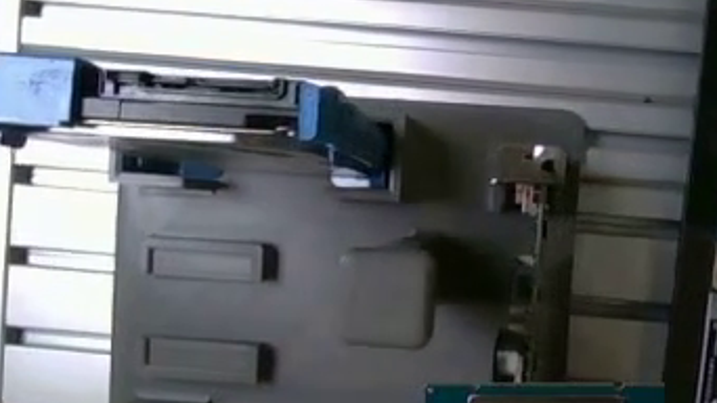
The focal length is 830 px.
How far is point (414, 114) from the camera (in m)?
0.38
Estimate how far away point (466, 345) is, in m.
0.38
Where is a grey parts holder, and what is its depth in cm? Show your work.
Location: (292, 309)
Opposite edges: (114, 309), (567, 319)
Apparent size = sqrt((567 - 114)^2 + (319 - 309)^2) = 453 px
True size ≈ 21.2 cm
Depth = focal length * true size / apparent size = 830 * 21.2 / 453 = 38.8 cm
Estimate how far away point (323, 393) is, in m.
0.39
